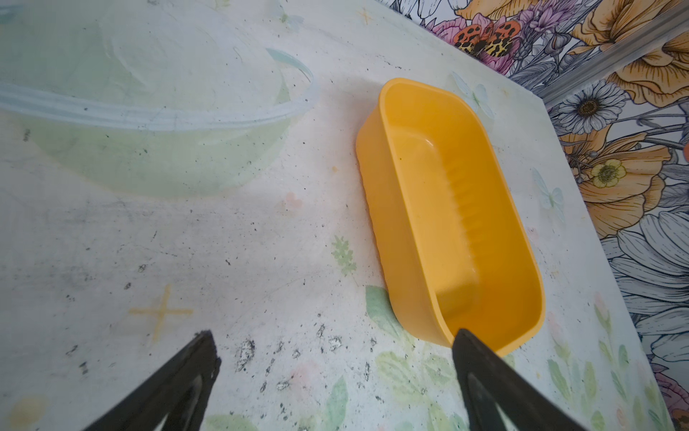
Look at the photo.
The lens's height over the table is 203 mm.
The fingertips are 108 mm off the table.
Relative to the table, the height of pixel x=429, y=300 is 58 mm.
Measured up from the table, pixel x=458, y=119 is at 53 mm.
